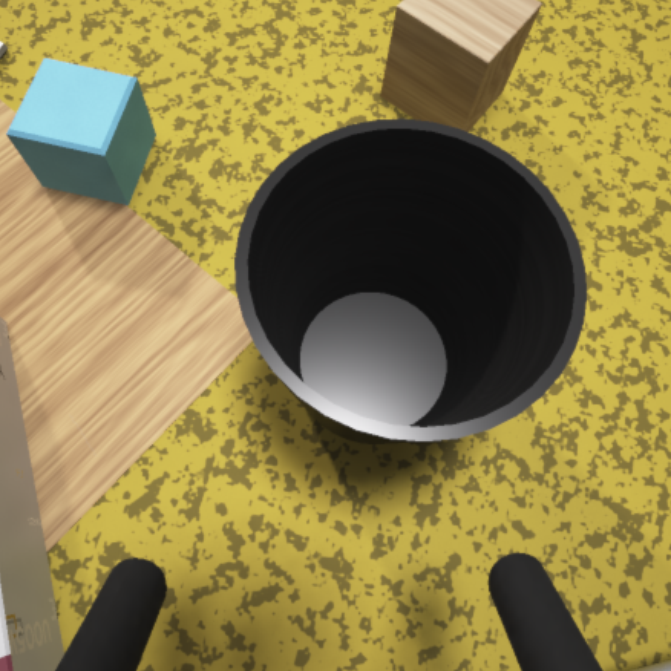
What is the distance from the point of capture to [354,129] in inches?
5.98

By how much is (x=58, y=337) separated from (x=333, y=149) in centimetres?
12.3

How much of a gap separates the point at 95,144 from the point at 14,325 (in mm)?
70

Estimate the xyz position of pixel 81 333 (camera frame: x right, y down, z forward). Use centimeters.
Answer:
(-9.0, -0.1, 21.3)

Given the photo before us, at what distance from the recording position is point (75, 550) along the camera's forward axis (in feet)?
0.622

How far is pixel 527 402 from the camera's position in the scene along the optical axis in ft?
0.429

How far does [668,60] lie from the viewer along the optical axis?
0.274m

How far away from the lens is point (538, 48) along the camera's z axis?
0.271 m

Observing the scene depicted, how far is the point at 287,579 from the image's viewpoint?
0.625 feet

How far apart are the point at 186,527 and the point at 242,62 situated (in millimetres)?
191

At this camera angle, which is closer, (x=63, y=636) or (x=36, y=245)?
(x=63, y=636)

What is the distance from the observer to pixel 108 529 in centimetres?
19.2

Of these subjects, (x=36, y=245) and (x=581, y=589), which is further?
(x=36, y=245)

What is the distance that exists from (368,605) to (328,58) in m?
0.219

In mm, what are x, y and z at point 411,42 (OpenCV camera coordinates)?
(28, -109, 221)

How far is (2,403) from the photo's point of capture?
0.616 ft
